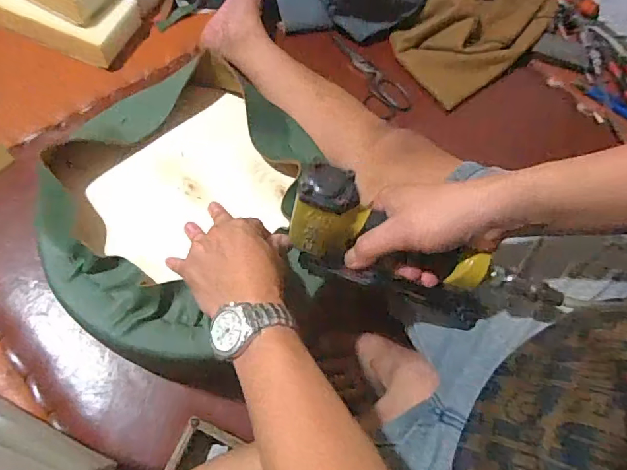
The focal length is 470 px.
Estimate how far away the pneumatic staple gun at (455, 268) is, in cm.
43.2
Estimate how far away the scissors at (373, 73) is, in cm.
84.7
